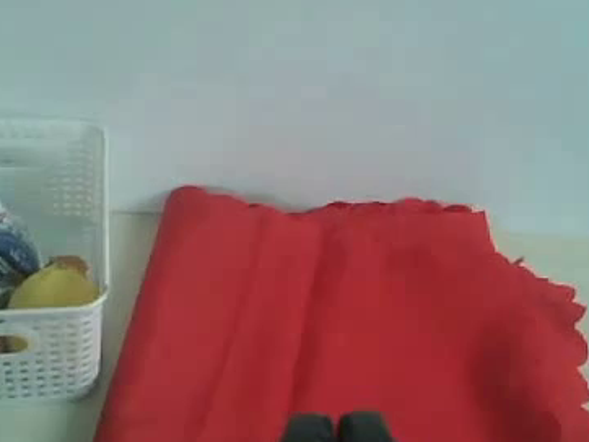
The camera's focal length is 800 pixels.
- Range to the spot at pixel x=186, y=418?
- 0.488 meters
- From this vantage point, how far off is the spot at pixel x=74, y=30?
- 0.582 meters
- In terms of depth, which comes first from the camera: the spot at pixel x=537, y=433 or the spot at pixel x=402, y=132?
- The spot at pixel x=537, y=433
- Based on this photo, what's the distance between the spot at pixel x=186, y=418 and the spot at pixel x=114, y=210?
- 0.246 meters
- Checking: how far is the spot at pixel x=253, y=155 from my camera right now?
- 0.654 meters
